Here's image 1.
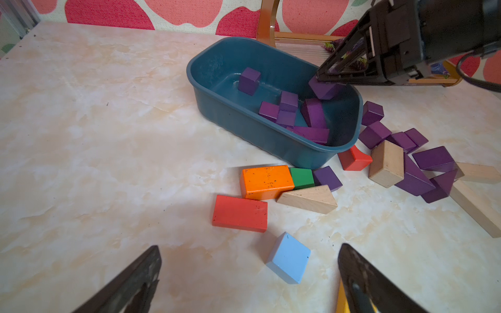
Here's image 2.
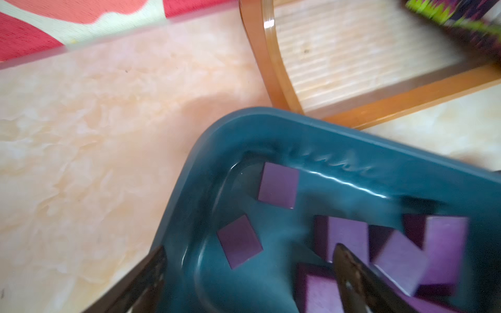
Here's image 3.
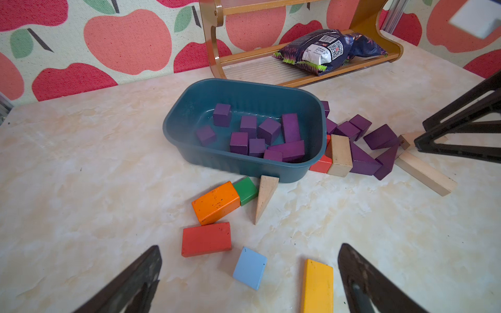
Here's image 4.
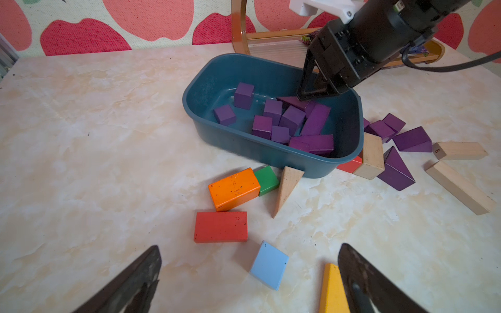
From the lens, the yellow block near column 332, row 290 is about 17 cm away.
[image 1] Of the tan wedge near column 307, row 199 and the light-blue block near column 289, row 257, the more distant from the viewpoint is the tan wedge.
